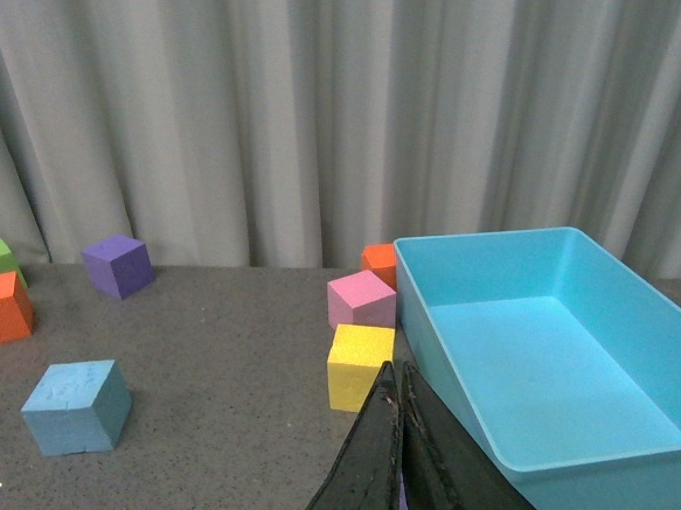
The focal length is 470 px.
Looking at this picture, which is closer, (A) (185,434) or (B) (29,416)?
(B) (29,416)

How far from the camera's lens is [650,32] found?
1.887 ft

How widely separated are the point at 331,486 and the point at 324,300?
566 mm

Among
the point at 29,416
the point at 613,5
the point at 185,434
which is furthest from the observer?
the point at 613,5

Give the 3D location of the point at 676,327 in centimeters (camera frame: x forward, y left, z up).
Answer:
(42.3, -31.3, -6.7)

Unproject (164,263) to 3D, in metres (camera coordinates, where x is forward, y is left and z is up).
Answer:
(0.733, 0.277, -0.013)

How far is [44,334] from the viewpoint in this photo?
1.879 feet

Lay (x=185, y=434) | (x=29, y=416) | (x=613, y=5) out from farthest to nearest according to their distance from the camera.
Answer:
(x=613, y=5) → (x=185, y=434) → (x=29, y=416)

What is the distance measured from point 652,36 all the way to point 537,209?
251 mm

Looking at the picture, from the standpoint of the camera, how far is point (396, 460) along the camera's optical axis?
7.1cm

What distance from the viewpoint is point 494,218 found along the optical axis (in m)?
0.713

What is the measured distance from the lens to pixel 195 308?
61.4 cm

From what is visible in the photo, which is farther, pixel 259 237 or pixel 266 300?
pixel 259 237

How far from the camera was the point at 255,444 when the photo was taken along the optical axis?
0.420 metres

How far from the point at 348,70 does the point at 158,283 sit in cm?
39.9

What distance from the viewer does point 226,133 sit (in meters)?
0.631

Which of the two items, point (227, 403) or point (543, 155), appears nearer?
point (227, 403)

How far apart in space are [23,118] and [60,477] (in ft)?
1.469

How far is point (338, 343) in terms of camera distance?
0.443 m

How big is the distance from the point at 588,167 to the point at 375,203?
0.303m

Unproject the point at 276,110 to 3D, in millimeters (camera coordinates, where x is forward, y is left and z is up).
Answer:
(607, 83, 187)

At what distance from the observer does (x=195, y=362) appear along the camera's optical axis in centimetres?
52.0

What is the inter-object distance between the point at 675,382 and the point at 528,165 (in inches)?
14.30
